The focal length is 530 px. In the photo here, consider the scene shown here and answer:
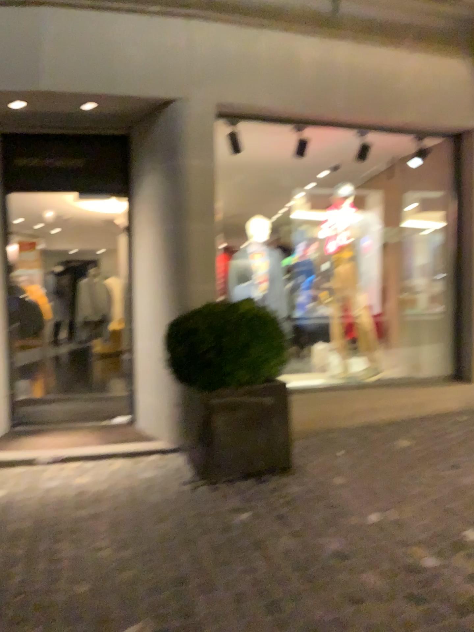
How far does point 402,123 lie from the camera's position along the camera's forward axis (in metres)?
4.50

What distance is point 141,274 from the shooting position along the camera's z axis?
462 centimetres

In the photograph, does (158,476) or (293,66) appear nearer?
(158,476)

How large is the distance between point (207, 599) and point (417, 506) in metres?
1.33

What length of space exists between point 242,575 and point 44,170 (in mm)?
3753

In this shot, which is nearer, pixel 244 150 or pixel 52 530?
pixel 52 530

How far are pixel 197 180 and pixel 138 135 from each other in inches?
39.3

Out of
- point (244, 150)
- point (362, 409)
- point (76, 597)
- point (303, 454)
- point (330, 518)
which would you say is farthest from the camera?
point (244, 150)

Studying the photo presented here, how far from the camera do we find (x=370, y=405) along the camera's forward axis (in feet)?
14.6

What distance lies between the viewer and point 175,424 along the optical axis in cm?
410

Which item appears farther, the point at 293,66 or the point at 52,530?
the point at 293,66

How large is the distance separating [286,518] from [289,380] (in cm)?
192

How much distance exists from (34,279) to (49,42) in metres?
1.89

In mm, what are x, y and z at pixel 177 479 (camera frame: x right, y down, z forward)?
(-373, 1087, 3381)

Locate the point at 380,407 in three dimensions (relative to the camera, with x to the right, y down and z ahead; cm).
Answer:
(121, 83, 445)

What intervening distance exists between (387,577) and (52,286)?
144 inches

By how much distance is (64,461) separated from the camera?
3.77 meters

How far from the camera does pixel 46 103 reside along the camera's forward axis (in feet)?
12.5

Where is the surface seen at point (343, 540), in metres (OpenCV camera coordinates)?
(0.51, 1.11, 2.52)

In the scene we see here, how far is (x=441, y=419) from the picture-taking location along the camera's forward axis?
171 inches

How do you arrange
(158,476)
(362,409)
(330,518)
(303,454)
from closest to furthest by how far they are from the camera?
(330,518) → (158,476) → (303,454) → (362,409)

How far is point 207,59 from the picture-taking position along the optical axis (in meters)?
3.92

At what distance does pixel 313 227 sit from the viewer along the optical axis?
457 cm
